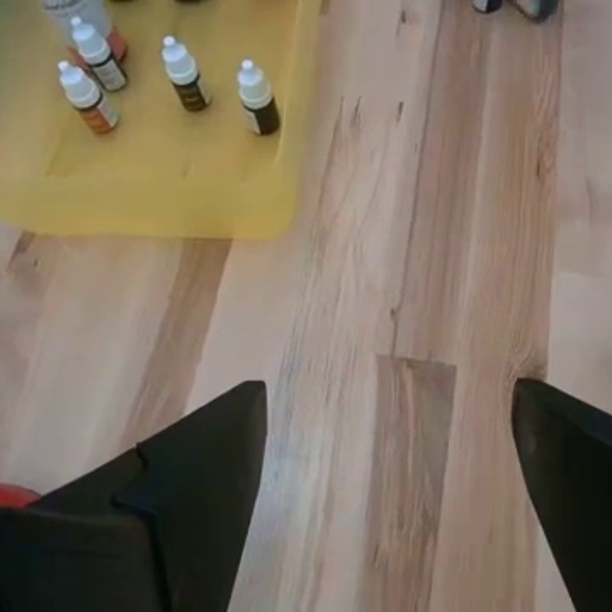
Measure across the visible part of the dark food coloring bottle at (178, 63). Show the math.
True size ≈ 4.4 cm
Endpoints: (167, 36), (199, 109)
Size in the image = √((199 - 167)² + (109 - 36)²) = 80 px
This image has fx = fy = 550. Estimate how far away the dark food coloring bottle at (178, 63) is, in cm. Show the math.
Depth = focal length · true size / size in the image = 550 · 4.4 / 80 = 30.2 cm
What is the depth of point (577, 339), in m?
0.27
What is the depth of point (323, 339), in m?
0.28
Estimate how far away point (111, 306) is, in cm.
30.3
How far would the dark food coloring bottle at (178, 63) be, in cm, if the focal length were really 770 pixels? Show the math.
Depth = focal length · true size / size in the image = 770 · 4.4 / 80 = 42.4 cm
